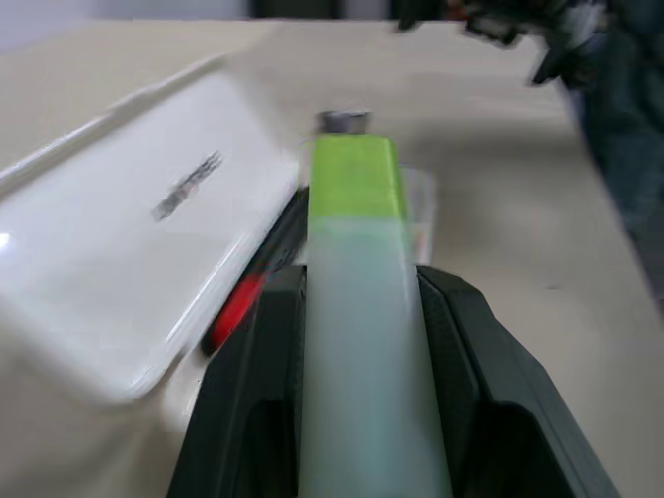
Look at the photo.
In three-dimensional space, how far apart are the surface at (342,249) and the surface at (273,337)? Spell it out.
Three centimetres.
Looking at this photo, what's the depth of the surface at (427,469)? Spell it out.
Seven centimetres.
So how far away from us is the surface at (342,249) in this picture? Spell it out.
Nine centimetres.
